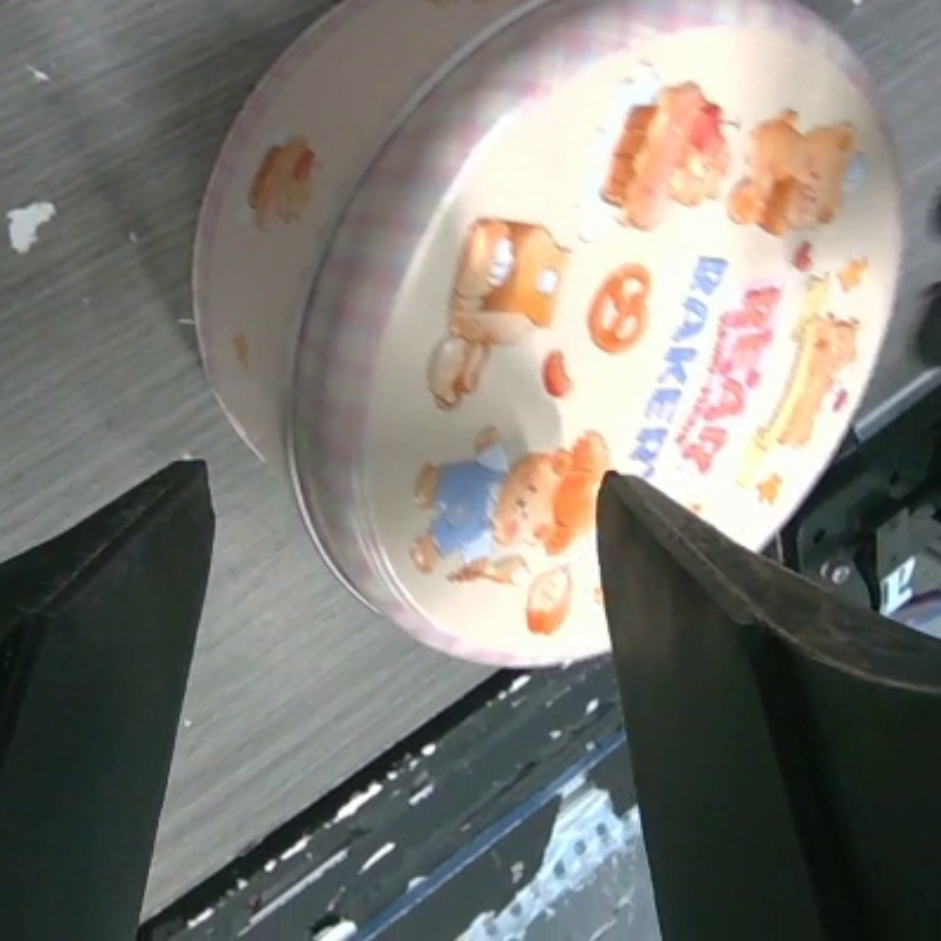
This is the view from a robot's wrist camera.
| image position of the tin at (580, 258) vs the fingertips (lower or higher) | higher |
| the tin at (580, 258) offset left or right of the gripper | right 29 mm |
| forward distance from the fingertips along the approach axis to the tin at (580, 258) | 28 mm |
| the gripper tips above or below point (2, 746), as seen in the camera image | above |
